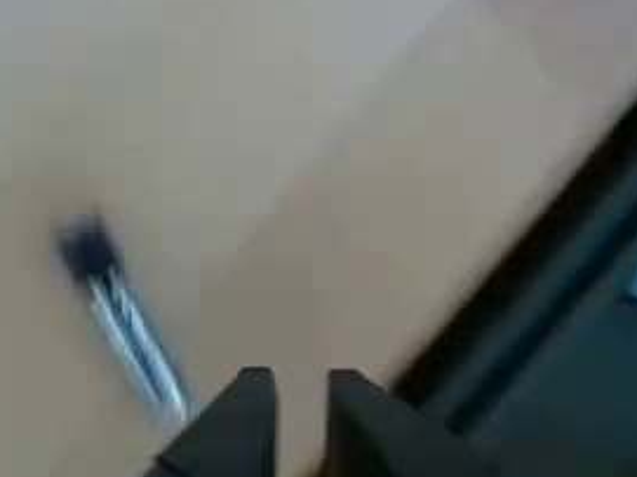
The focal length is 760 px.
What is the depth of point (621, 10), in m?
0.175
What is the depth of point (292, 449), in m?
0.178
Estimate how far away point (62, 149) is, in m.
0.154
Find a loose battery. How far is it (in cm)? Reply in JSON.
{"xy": [114, 308], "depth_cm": 16.2}
